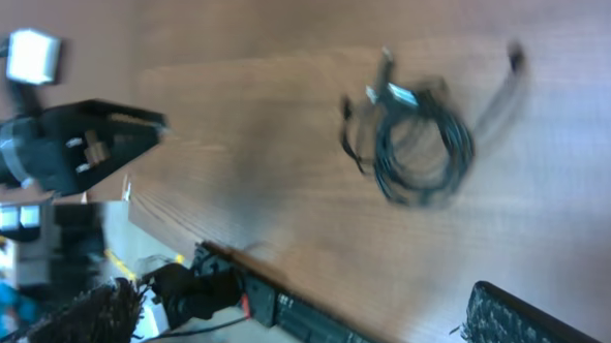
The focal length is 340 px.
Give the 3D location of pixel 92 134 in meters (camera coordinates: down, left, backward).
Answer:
(-0.030, 0.173, -0.271)

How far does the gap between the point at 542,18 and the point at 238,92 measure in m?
0.465

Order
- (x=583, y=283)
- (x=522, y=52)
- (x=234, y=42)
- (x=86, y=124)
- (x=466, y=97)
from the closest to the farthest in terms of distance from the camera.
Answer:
(x=86, y=124) → (x=583, y=283) → (x=522, y=52) → (x=466, y=97) → (x=234, y=42)

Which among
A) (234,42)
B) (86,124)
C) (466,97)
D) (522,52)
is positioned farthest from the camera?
(234,42)

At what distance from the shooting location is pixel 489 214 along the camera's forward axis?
34.0cm

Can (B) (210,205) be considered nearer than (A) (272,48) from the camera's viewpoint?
No

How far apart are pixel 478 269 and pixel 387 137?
0.587 feet

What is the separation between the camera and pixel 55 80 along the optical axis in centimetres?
29.3

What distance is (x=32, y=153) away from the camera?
270 millimetres

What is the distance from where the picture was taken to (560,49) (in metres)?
0.302

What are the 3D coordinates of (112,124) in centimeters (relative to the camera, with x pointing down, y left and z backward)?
(-3.9, 15.9, -27.5)

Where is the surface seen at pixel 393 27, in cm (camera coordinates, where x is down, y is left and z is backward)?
(-17.8, -10.8, -41.3)

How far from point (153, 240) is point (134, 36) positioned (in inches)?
21.68

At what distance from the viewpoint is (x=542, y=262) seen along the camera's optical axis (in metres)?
0.309

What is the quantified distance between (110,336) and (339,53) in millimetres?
449

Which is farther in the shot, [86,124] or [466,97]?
[466,97]

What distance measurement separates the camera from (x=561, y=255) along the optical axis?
300 mm

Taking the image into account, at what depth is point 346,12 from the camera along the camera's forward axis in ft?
1.508

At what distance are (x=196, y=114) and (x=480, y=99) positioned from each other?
0.557m

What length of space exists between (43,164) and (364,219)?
1.124ft

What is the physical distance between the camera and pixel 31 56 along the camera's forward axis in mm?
276

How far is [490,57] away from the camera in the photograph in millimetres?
340

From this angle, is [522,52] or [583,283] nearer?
[583,283]
